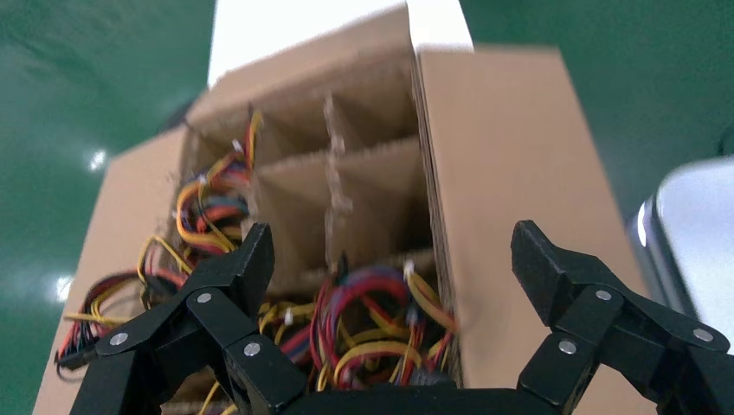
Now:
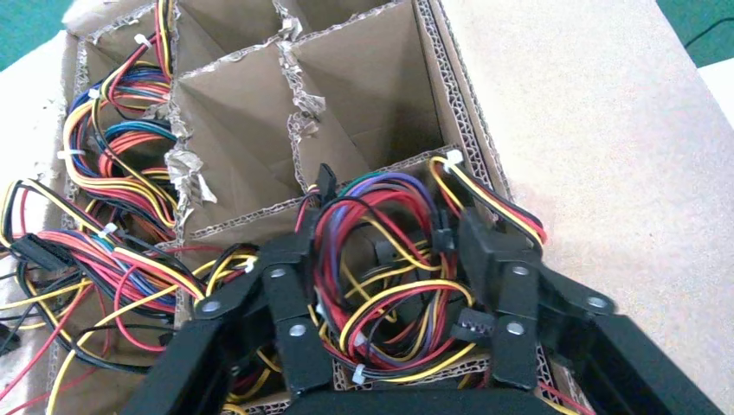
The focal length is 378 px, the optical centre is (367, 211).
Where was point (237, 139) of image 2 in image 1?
[291, 211]
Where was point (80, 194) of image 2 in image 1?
[182, 244]
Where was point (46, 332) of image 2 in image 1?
hidden
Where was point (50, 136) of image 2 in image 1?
[167, 199]
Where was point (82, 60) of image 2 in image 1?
[194, 147]
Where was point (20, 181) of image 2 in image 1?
[153, 237]
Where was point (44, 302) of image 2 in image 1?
hidden
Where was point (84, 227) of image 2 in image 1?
[182, 268]
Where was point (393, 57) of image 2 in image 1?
[406, 172]
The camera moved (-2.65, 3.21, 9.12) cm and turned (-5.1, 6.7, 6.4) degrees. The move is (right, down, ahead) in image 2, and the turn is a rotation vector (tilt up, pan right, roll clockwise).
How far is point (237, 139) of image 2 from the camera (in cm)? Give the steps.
In image 1: (291, 211)
Lens distortion: small
With the camera's turn undone = (291, 211) rotated by (5.1, -6.7, -6.4) degrees = (242, 188)
Parallax in y = 188 - 139 = 49 px
Pixels from centre = 188 - 211 = -23 px
Depth = (focal length × move down - pixels from centre × move ahead) / parallax = (378 × 3.21 - (-23) × 9.12) / 49 = (1213.38 - (-209.76)) / 49 = 1423.14 / 49 = 29.0 cm
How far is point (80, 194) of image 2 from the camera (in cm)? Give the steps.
In image 1: (182, 244)
Lens distortion: small
With the camera's turn undone = (182, 244) rotated by (5.1, -6.7, -6.4) degrees = (128, 236)
Parallax in x = 128 - 80 = 48 px
Pixels from centre = 128 - 367 = -239 px
Depth = (focal length × move right - pixels from centre × move ahead) / parallax = (378 × (-2.65) - (-239) × 9.12) / 48 = (-1001.7 - (-2179.68)) / 48 = 1177.98 / 48 = 24.5 cm
